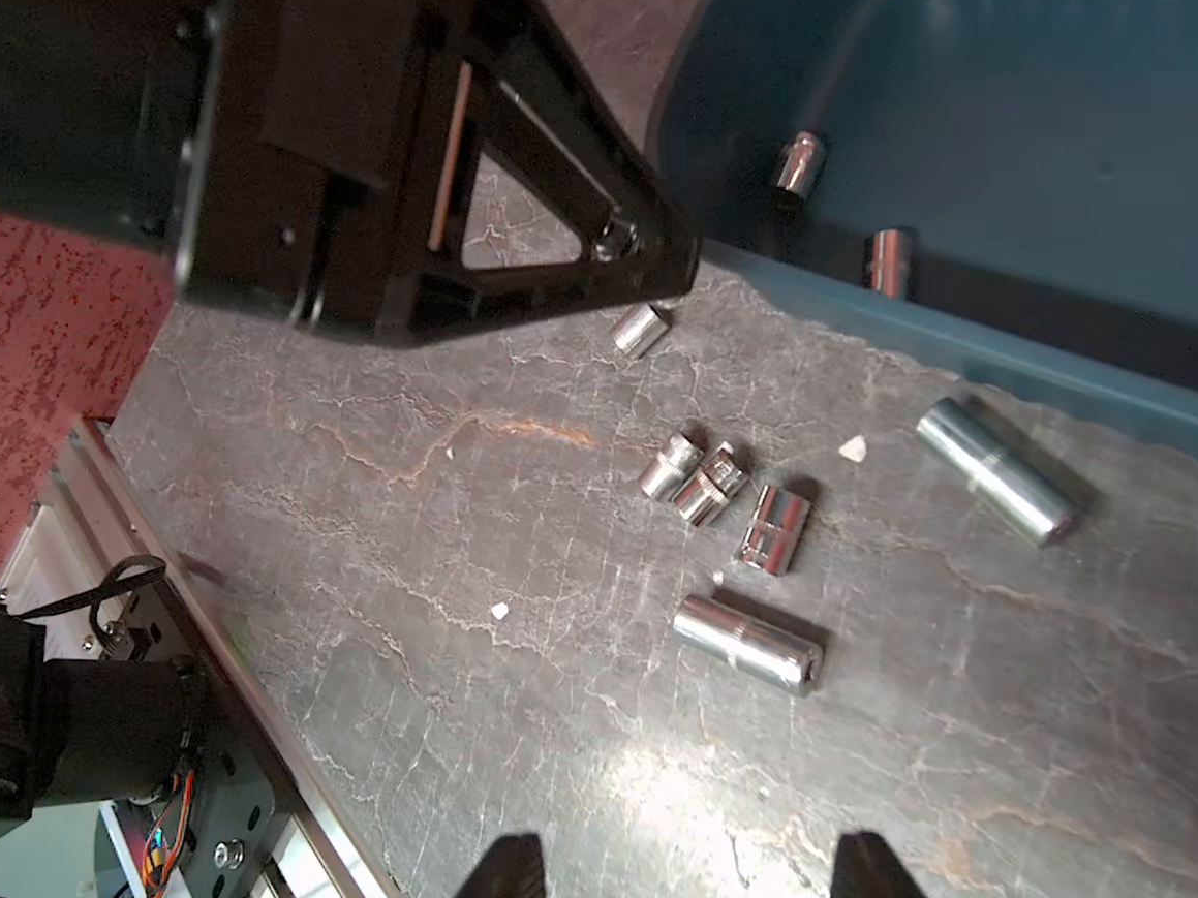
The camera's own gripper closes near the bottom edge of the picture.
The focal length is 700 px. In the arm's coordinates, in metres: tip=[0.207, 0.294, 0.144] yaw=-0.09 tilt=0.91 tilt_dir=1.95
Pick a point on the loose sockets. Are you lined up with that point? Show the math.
Loose sockets: pixel (749, 644)
Spot straight below the gripper: (904, 799)
Offset right in the picture ≈ -0.040 m
Offset up in the picture ≈ 0.042 m
Picture right, in the arm's axes = (cos(yaw), sin(yaw)) = (cos(-0.09), sin(-0.09)) = (0.996, -0.090)
Picture up, in the arm's axes = (-sin(yaw), cos(yaw)) = (0.090, 0.996)
Move = offset right × picture right + offset up × picture up = -0.040 × (0.996, -0.090) + 0.042 × (0.090, 0.996) = (-0.036, 0.045) m
Goal = tip + move = (0.207, 0.294) + (-0.036, 0.045) = (0.171, 0.339) m
Length of the move = √((-0.036)² + 0.045²) = 0.058 m
Lined up (within 0.02 m)? 0.058 ≥ 0.02, so no
